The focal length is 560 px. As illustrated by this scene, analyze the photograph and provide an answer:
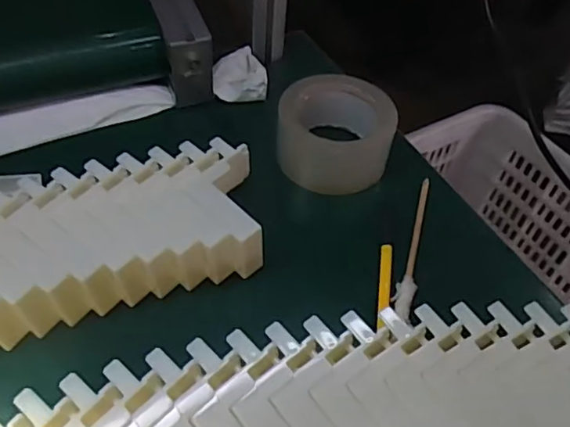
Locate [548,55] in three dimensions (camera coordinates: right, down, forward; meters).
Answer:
(0.944, -0.565, 2.012)

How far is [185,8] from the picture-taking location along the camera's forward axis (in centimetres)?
56.5

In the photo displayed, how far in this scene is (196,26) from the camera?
549 millimetres

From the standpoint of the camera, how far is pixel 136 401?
0.337 m

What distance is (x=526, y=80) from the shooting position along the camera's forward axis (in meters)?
2.058

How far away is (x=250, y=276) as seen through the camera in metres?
0.468

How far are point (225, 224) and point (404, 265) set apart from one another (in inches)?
6.17

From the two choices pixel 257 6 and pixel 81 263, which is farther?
pixel 257 6

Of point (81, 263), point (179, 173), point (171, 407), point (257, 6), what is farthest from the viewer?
point (257, 6)

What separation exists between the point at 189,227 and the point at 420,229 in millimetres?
206

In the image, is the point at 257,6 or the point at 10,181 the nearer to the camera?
the point at 10,181

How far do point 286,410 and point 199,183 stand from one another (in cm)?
19.8

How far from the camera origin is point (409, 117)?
6.057ft

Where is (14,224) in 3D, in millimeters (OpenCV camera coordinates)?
(-203, 8, 422)

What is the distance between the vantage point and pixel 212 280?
46.5 centimetres

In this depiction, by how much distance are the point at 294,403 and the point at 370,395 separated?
0.158 ft

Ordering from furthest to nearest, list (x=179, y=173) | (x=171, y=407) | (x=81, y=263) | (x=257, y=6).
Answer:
1. (x=257, y=6)
2. (x=179, y=173)
3. (x=81, y=263)
4. (x=171, y=407)

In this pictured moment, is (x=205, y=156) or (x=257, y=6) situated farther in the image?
(x=257, y=6)

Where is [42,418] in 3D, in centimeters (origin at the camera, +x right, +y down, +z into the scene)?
(-14.2, 12.1, 32.9)

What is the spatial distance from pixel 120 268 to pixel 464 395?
24.9cm

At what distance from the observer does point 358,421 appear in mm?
338

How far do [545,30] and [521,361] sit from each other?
191.7 cm

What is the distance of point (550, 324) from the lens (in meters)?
0.385
